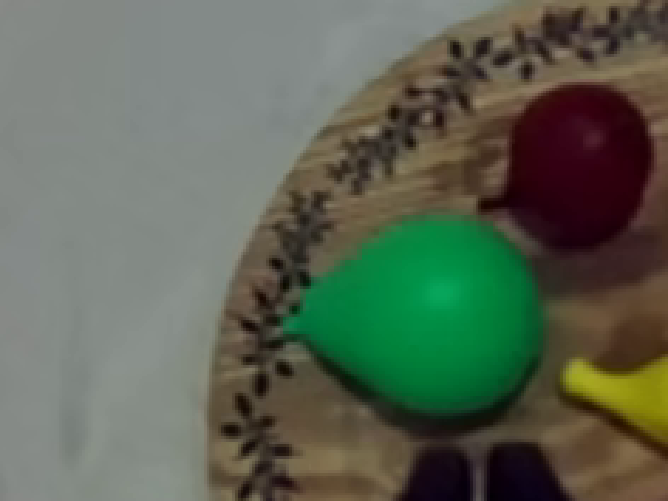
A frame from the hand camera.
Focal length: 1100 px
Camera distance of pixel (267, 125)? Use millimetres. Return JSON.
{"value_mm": 463}
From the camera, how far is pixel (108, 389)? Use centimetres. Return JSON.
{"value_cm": 44.7}
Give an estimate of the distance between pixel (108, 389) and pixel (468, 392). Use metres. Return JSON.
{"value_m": 0.165}
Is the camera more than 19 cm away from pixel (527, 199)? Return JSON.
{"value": true}
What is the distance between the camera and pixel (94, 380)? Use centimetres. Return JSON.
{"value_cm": 45.0}
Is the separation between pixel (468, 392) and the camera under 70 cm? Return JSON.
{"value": true}
